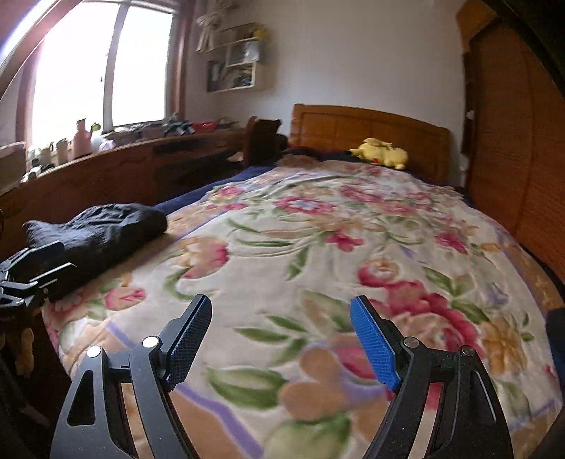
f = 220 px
**Question:** Is the point at (238, 320) more distant from the camera than 10 cm? Answer yes or no.
**Answer:** yes

**Question:** How far would I have to move to get from the point at (403, 192) to the point at (211, 278) in a straight line?
**Answer:** approx. 116.7 cm

**Question:** Under 60 cm from the camera, the point at (392, 170)? Answer yes or no.
**Answer:** no

**Question:** Checking: how far is the point at (403, 192) from my camera right now?
**Answer:** approx. 111.8 cm

**Question:** I'm checking: the point at (180, 135) further than 200 cm from the camera? Answer yes or no.
**Answer:** no

**Question:** Between the point at (222, 119) and the point at (218, 427), which is nearer the lens?
**Answer:** the point at (218, 427)

**Question:** Camera-to-point at (211, 278) range?
**Answer:** approx. 38.7 cm

